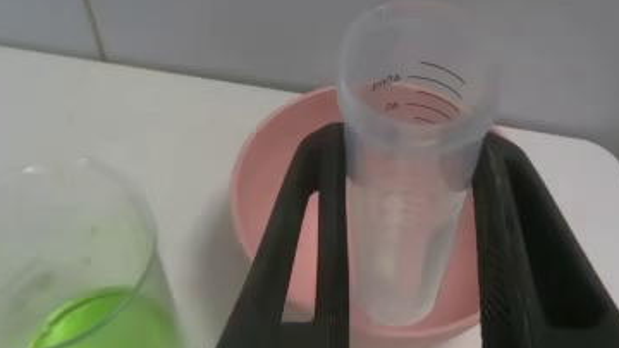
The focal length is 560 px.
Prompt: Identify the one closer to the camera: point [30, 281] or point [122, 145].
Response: point [30, 281]

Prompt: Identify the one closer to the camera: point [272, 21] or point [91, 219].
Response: point [91, 219]

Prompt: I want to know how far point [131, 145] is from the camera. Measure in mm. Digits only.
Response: 374

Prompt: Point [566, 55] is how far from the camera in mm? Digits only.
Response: 352

